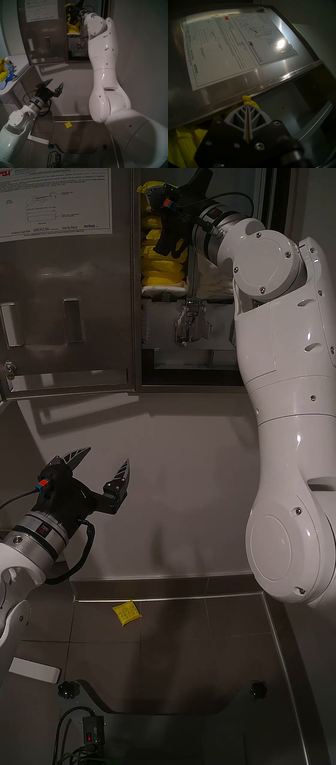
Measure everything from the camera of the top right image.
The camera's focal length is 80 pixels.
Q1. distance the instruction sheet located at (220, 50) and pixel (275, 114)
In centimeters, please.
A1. Estimated: 21.7 centimeters.

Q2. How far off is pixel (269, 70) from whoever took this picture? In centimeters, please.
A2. 18.1 centimeters from the camera.

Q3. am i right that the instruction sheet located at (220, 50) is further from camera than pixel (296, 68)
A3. Nope

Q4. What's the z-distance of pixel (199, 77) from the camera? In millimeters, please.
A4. Looks like 137 millimeters.

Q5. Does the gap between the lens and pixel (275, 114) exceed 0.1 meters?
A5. Yep

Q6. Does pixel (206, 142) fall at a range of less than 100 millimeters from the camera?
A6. Yep

